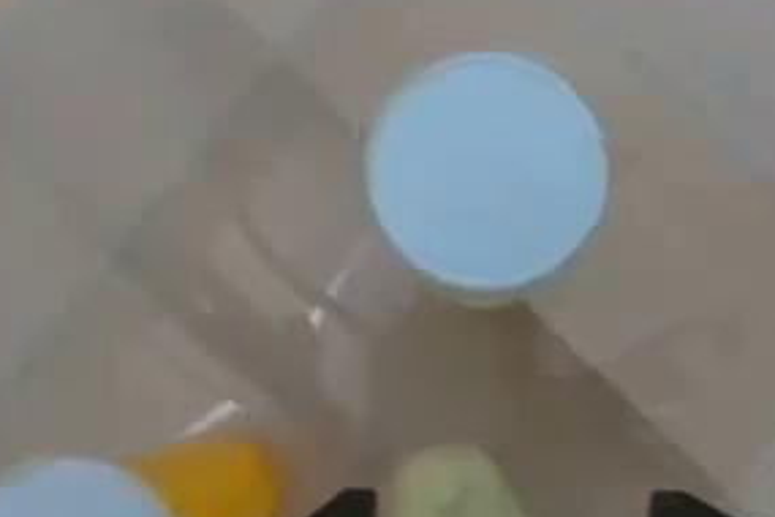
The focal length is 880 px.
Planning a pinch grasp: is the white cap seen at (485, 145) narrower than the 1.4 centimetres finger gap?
No
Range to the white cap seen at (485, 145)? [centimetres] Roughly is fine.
About 10 centimetres.
